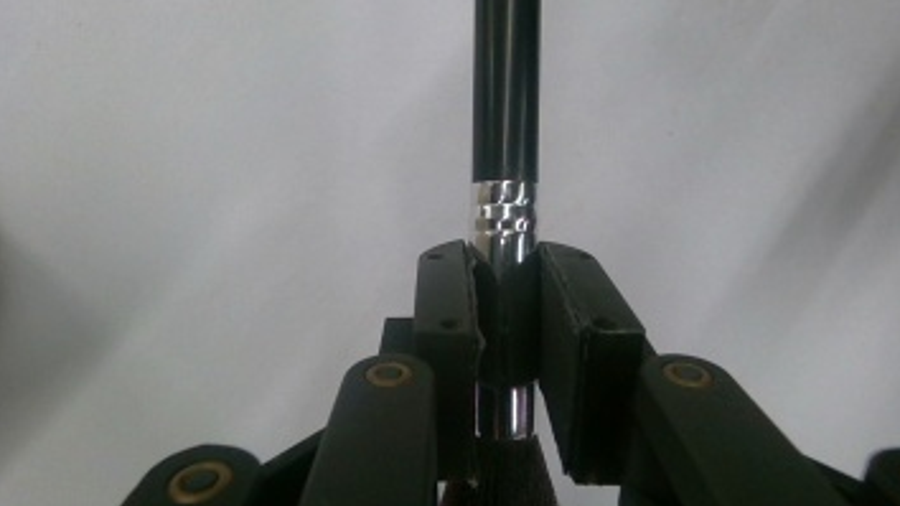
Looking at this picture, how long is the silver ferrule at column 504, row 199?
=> 14 millimetres
